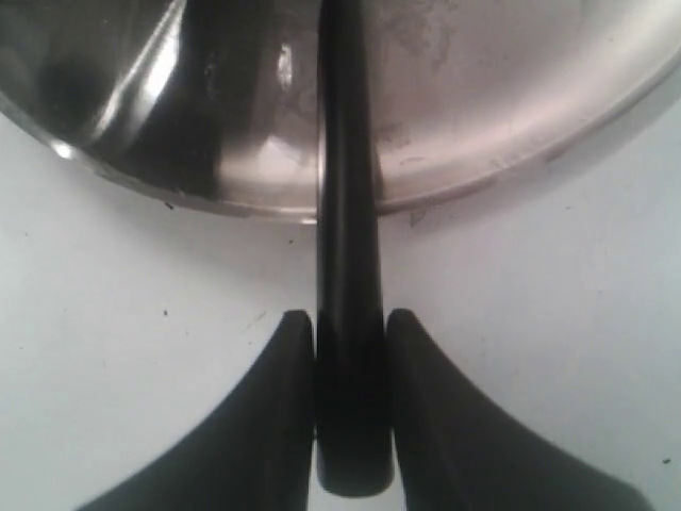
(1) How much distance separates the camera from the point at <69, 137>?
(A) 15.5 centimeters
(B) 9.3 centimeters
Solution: A
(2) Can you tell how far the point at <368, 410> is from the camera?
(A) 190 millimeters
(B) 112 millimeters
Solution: B
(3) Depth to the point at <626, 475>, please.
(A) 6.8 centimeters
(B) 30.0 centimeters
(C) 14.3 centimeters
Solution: C
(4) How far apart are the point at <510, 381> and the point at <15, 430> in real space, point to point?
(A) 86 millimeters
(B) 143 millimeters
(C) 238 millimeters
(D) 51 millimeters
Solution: B
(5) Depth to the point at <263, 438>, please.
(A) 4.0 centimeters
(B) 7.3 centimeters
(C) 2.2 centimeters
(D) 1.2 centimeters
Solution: B
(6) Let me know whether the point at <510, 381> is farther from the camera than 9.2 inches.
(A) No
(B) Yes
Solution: A
